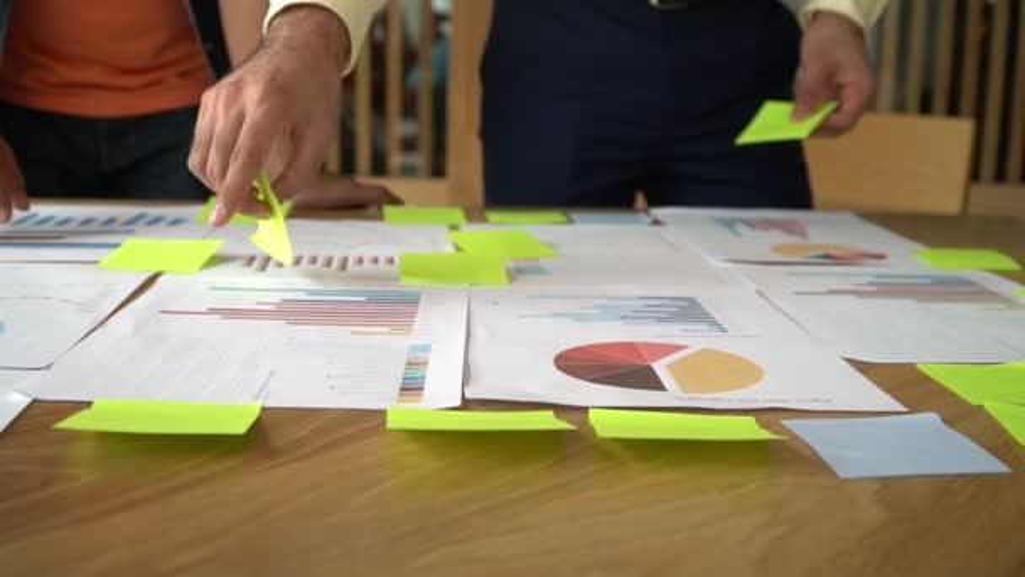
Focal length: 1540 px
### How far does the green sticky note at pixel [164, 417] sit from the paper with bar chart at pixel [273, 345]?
0.099 meters

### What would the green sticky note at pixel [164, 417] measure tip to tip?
0.078 meters

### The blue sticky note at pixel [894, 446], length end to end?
0.089 meters

